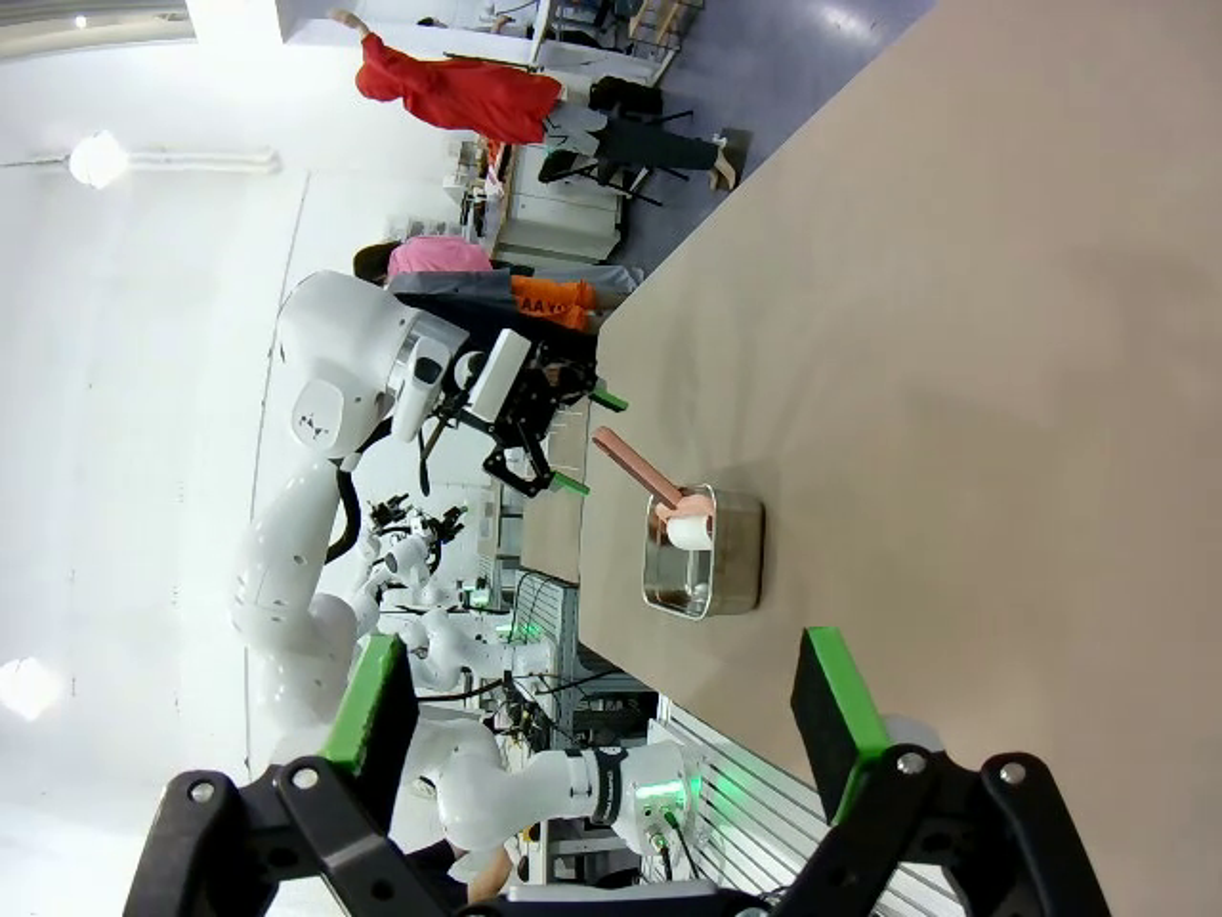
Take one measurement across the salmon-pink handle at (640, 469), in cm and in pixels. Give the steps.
True size: about 10.5 cm
Endpoints: (596, 430), (676, 501)
Size in the image = sqrt((676 - 596)^2 + (501 - 430)^2) = 107 px
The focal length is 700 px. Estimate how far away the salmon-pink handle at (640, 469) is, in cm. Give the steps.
Depth = focal length * true size / size in the image = 700 * 10.5 / 107 = 68.7 cm
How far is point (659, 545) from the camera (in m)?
0.77
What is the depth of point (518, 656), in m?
2.17
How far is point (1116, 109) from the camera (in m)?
0.27
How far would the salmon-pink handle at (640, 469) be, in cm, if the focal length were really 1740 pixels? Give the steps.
Depth = focal length * true size / size in the image = 1740 * 10.5 / 107 = 170.7 cm
